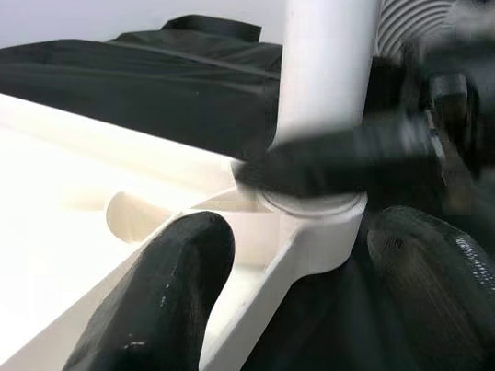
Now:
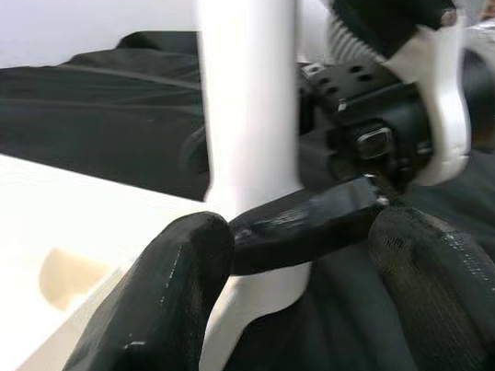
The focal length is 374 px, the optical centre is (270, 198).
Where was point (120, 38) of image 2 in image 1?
[166, 19]
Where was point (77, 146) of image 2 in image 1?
[125, 113]
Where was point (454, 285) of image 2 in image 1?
on the gripper
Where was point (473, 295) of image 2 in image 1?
on the gripper
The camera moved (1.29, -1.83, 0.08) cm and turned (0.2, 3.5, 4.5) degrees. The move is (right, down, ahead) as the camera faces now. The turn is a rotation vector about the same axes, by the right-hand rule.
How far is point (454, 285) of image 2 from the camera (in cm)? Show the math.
In image 1: it moves with the camera, so can't triangulate
Estimated depth ≈ 6.3 cm
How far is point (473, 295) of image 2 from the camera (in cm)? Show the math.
In image 1: it moves with the camera, so can't triangulate
Estimated depth ≈ 6.0 cm
